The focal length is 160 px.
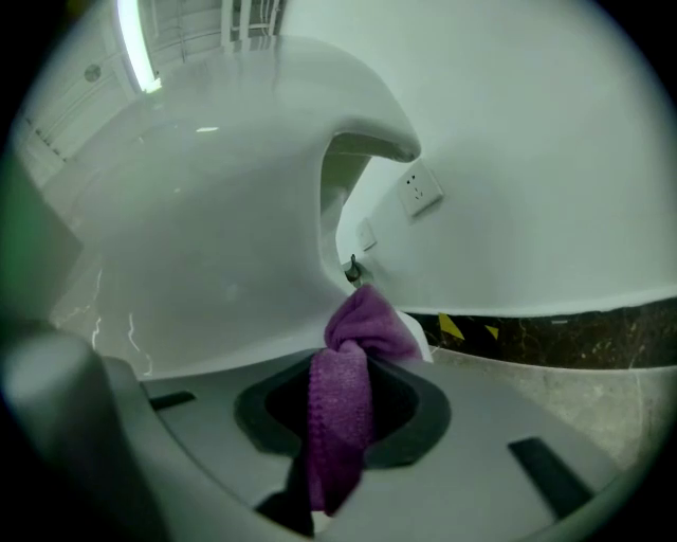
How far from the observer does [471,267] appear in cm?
24.0

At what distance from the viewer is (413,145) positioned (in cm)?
8.0

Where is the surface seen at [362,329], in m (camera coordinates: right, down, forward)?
(0.012, 0.039, 0.100)

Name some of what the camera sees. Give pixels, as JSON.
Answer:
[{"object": "purple cloth", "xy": [348, 392]}]

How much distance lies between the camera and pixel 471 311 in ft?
0.83

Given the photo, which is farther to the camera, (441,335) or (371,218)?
(371,218)

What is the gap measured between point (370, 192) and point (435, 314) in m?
0.36

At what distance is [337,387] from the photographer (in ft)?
0.23

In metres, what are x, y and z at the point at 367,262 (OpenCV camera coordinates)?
(0.083, -0.028, 0.543)

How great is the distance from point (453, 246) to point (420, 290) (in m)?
0.14

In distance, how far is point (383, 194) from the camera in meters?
0.38

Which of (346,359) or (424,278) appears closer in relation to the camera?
(346,359)

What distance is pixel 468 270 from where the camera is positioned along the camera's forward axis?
247mm

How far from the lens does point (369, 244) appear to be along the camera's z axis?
0.50 meters

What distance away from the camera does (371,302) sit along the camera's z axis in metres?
0.11

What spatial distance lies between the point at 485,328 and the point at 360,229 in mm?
436

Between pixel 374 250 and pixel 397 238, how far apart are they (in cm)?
10.6

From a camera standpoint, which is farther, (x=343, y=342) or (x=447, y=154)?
(x=447, y=154)
